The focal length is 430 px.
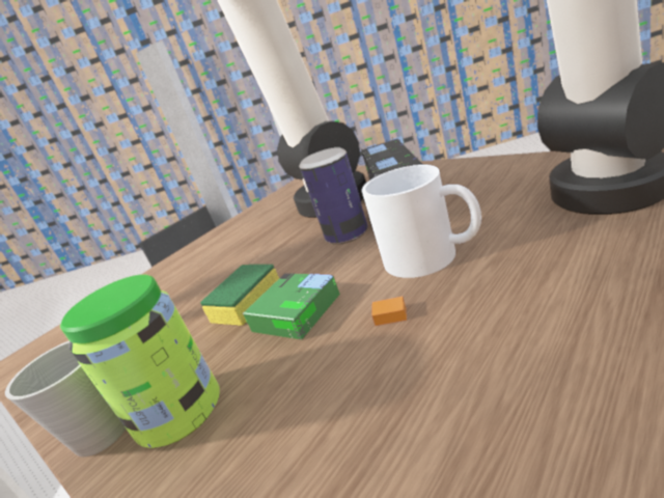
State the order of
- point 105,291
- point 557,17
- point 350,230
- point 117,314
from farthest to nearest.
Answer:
point 350,230 > point 557,17 > point 105,291 > point 117,314

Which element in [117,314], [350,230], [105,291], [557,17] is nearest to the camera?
[117,314]

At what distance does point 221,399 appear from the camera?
39.5 cm

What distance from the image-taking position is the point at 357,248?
58.5cm

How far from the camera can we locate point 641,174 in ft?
1.486

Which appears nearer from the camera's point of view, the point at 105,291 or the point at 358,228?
the point at 105,291

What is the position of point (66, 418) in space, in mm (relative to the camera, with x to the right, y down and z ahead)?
(-219, 140, 357)

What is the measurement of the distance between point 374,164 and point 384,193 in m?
0.146

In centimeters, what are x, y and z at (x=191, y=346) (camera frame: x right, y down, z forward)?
(-12.0, 8.3, 36.8)

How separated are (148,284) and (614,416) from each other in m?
0.338

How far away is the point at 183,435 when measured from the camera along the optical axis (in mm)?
358

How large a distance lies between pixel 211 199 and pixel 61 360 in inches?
90.13

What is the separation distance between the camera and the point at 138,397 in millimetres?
335

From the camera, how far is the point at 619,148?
434 millimetres

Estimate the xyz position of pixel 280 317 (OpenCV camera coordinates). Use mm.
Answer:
(-52, 70, 437)

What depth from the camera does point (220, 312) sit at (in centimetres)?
50.2

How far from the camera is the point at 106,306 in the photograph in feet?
1.084

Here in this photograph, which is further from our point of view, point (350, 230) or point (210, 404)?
point (350, 230)

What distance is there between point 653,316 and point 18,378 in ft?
1.706

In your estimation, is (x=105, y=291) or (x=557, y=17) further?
(x=557, y=17)

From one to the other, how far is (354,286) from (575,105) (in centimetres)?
30.4

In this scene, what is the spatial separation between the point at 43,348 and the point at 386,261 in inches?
19.66

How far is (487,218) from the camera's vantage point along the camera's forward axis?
548 mm
